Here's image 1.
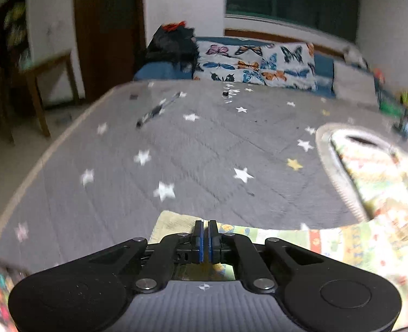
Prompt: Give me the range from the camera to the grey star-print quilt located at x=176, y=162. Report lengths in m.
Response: 0.25

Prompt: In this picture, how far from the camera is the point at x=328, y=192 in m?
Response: 0.21

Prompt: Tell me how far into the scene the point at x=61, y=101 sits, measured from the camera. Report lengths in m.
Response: 2.11

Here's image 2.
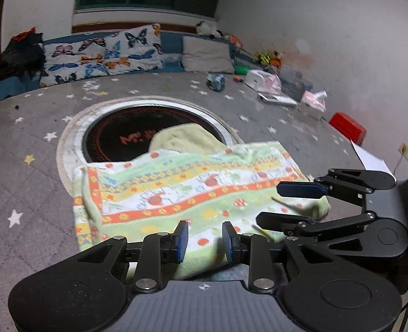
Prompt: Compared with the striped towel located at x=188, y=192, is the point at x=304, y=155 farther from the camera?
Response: Yes

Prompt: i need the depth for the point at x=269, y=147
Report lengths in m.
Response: 0.33

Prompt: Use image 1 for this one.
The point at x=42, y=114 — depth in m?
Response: 1.51

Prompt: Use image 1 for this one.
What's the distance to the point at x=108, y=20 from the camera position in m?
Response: 1.60

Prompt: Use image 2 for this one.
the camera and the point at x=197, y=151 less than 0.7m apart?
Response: Yes

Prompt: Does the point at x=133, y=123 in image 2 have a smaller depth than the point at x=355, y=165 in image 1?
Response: No

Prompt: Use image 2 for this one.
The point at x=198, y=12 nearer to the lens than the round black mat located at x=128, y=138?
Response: No

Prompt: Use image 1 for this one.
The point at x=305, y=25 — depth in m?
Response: 2.03

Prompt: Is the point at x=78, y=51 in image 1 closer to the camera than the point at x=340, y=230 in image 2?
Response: No

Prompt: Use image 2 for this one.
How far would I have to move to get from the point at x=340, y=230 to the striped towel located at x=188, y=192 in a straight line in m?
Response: 0.15

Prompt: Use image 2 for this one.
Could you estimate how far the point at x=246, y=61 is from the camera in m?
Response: 2.13

